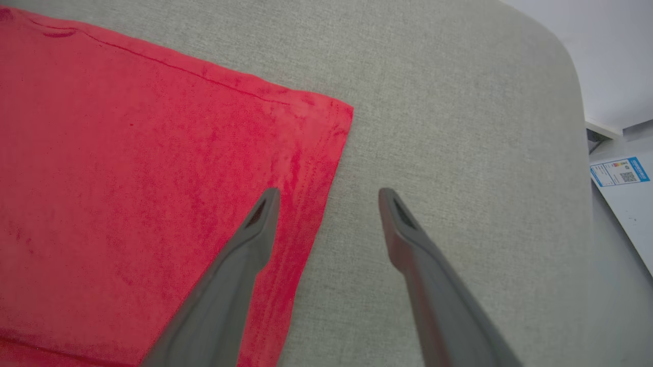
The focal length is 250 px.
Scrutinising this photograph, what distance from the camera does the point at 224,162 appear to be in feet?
0.549

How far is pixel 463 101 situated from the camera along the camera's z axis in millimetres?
221

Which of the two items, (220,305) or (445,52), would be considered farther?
(445,52)

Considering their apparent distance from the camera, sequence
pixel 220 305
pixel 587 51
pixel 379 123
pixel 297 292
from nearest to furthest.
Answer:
pixel 220 305, pixel 297 292, pixel 379 123, pixel 587 51

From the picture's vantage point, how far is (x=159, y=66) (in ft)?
0.577

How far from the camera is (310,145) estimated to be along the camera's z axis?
0.179 m

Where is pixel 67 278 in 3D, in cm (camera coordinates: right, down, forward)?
(-15.6, 6.0, 14.4)

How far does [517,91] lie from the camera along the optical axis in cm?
24.1

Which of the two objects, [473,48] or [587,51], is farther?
[587,51]

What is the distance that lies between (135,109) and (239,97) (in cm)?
6.9

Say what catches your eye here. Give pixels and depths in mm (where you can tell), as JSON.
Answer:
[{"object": "red cloth", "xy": [128, 168], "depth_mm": 157}, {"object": "blue label", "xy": [619, 172]}]

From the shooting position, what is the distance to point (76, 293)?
14.3 cm

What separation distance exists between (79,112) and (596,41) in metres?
0.785

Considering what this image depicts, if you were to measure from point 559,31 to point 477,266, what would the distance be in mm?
552

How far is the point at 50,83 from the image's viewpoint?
161 millimetres

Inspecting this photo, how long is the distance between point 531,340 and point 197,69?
0.328 m

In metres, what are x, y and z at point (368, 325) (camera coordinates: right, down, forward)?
(0.030, 0.099, 0.169)

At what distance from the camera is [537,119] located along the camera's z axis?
23.8cm
